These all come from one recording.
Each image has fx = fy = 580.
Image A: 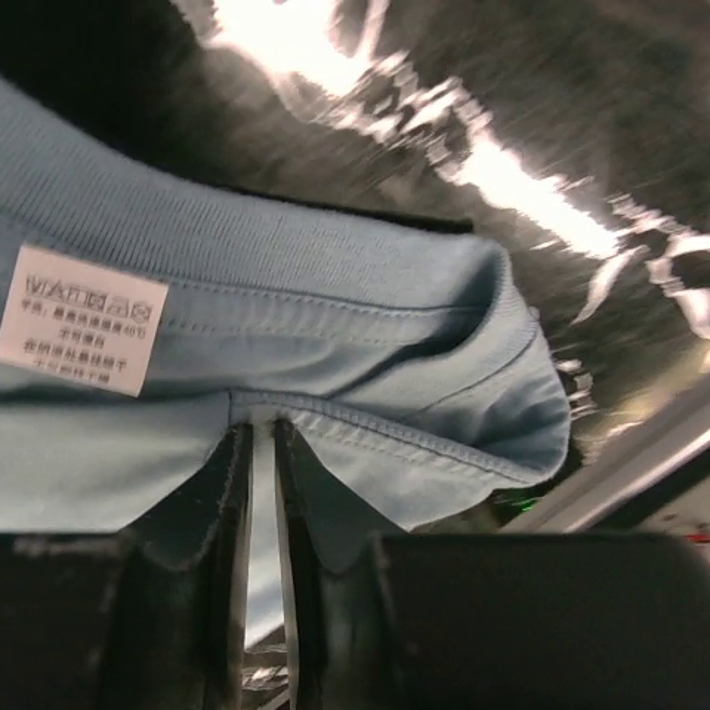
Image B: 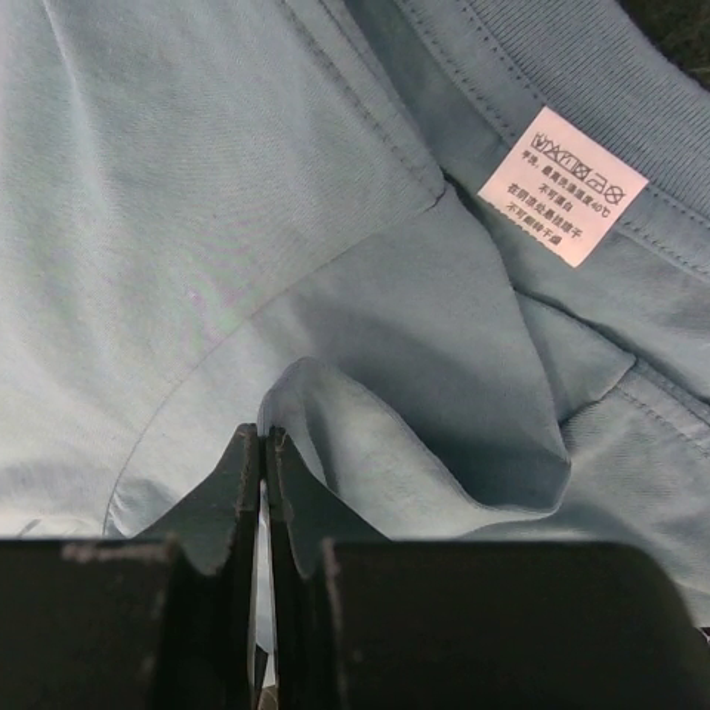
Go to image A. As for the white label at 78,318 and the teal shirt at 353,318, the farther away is the teal shirt.
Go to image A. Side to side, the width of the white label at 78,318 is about 2.7 centimeters.
